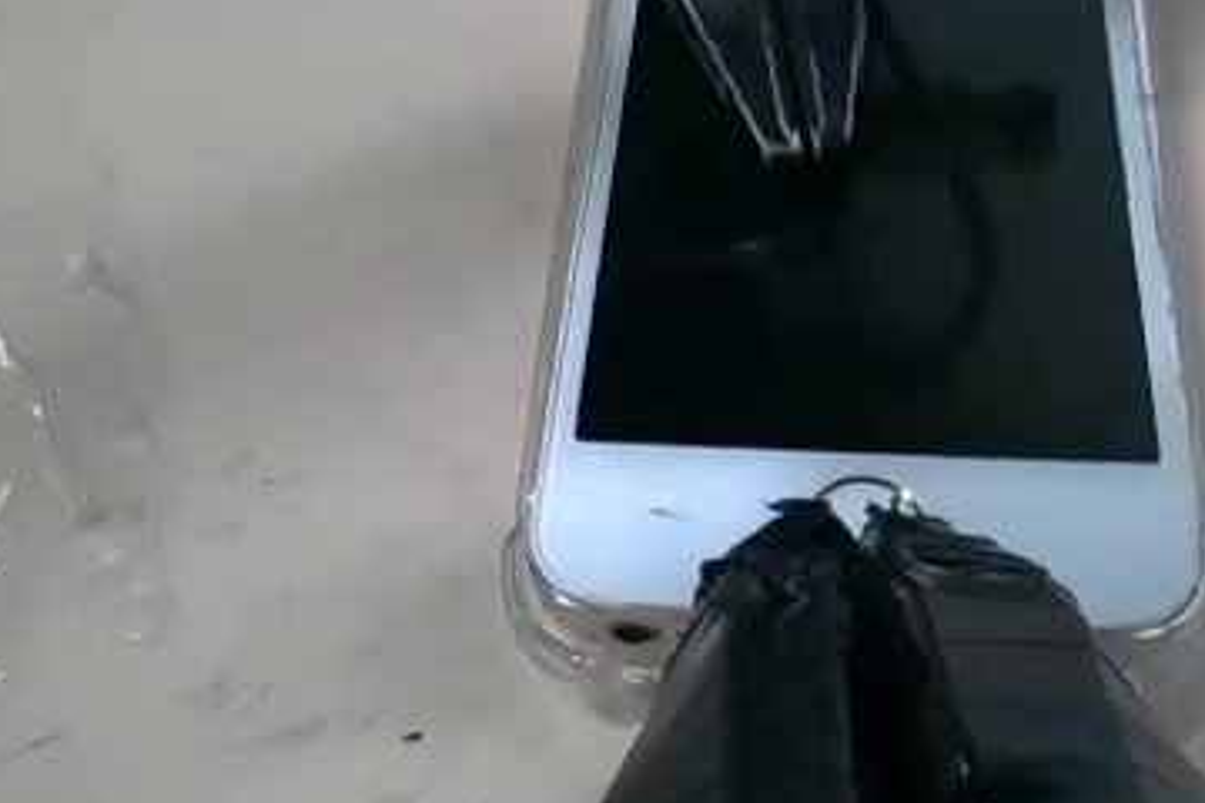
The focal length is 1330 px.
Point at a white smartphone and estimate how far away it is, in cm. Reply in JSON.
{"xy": [935, 316], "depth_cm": 12.0}
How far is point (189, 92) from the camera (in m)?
0.142
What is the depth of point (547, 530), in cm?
11.2
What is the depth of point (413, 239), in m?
0.132
